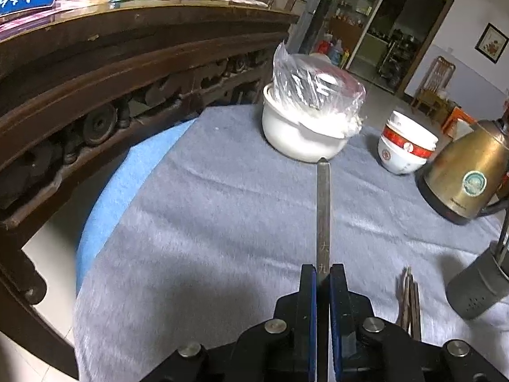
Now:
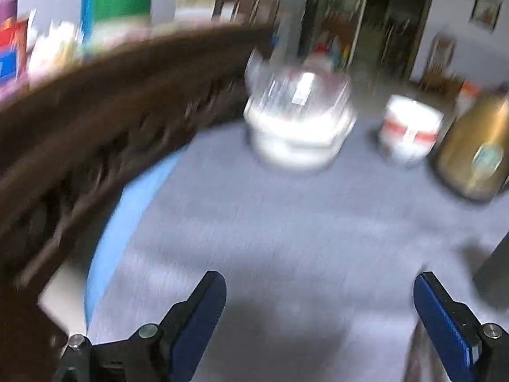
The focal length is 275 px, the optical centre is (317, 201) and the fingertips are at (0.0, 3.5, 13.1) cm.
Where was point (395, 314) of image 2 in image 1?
[380, 304]
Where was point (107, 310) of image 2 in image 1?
[105, 267]
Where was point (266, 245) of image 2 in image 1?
[268, 223]
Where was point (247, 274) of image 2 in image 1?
[248, 248]
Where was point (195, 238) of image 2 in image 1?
[202, 204]
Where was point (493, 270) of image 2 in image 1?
[465, 282]
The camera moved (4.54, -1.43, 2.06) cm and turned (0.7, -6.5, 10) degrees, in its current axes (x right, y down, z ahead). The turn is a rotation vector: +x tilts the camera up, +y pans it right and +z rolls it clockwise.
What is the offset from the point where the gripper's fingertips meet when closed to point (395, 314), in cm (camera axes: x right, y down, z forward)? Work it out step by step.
Match in image 1: (380, 304)
Lens distortion: significant, but it mostly cancels in the depth
Without the rotation = (380, 304) rotated by (-0.7, 6.5, -10) degrees = (432, 296)
Parallax in x = 432 - 395 = 37 px
Pixels from centre = 432 - 317 = 115 px
Depth = (focal length × move right - pixels from centre × move ahead) / parallax = (275 × 4.54 - 115 × 2.06) / 37 = (1248.5 - 236.9) / 37 = 1011.6 / 37 = 27.3 cm
Right of the camera ≈ 8.5 cm
Down from the camera ≈ 12.4 cm
From the fingertips = (right, down, depth) - fingertips = (8.5, 12.4, 27.3) - (0.0, 3.5, 13.1) = (8.5, 8.9, 14.2) cm
Would the fingertips close on that exact spot? no
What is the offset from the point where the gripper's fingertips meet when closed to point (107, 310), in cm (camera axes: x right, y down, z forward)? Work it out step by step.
Match in image 1: (105, 267)
Lens distortion: too large to triangulate
Estimated depth ≈ 19.9 cm
Right of the camera ≈ -21.0 cm
Down from the camera ≈ 11.0 cm
From the fingertips = (right, down, depth) - fingertips = (-21.0, 11.0, 19.9) - (0.0, 3.5, 13.1) = (-21.0, 7.5, 6.8) cm
Would the fingertips close on that exact spot? no
